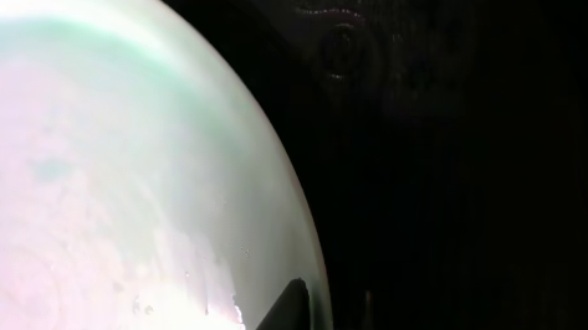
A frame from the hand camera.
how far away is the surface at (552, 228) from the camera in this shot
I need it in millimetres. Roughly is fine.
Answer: Approximately 90mm.
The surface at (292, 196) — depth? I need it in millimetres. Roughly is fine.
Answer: Approximately 102mm.
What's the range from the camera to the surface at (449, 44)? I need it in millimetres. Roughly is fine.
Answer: Approximately 93mm.
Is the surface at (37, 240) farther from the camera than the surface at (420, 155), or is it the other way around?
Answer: The surface at (37, 240).
